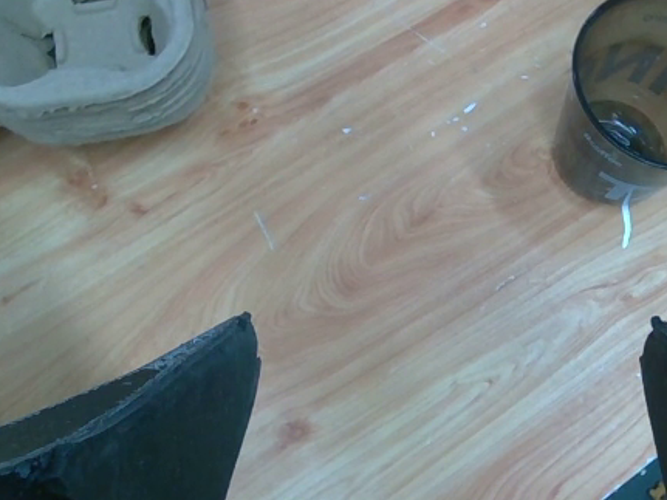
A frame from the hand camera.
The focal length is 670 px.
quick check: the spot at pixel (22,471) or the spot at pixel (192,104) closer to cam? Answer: the spot at pixel (22,471)
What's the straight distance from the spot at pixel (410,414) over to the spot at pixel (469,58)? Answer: roughly 0.203 m
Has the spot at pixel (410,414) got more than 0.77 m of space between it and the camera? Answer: no
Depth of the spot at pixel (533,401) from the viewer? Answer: roughly 0.329 m
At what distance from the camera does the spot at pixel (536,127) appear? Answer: roughly 0.366 m
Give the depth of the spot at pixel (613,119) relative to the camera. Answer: roughly 0.359 m
